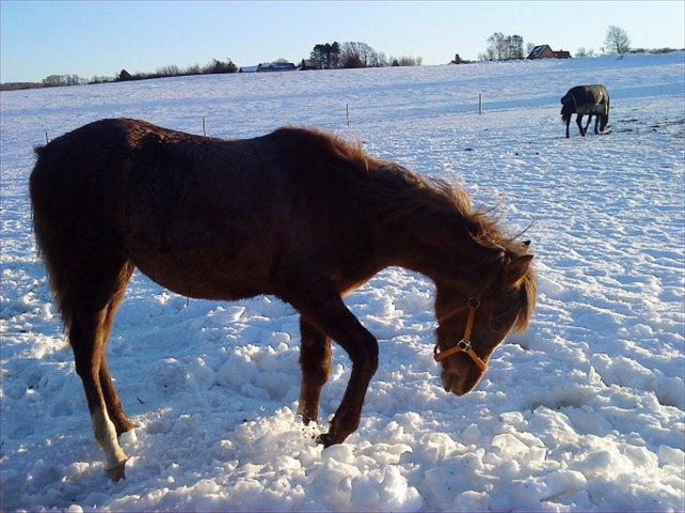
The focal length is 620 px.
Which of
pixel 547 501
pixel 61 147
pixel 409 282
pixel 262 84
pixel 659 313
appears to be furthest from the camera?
pixel 262 84

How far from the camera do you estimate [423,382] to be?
4.14 m

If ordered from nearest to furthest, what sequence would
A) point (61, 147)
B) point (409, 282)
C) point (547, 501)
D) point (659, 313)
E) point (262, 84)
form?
point (547, 501), point (61, 147), point (659, 313), point (409, 282), point (262, 84)

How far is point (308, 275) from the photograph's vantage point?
3.11 metres

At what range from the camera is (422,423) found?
12.0 feet

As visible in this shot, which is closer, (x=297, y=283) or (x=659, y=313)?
(x=297, y=283)

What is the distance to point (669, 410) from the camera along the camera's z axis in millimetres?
3846

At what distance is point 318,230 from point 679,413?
251cm

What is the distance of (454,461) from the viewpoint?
3.01 meters

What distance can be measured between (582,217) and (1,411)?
774 centimetres

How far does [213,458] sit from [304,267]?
3.79 ft

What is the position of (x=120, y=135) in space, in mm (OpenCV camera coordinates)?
(-1243, -678, 3504)

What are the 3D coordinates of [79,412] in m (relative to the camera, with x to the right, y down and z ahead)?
(-1.70, 1.01, 4.04)

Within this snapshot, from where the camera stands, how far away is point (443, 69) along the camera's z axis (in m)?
43.4

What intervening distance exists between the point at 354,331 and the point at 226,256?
2.54ft

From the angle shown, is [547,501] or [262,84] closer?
[547,501]

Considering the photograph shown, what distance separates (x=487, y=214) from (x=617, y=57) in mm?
47891

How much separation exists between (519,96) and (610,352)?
2806 centimetres

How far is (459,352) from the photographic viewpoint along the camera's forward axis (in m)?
3.21

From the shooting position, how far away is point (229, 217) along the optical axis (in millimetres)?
3207

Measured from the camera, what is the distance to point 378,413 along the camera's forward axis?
12.5 feet

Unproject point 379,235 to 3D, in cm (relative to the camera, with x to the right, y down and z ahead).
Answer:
(19, -11, 324)
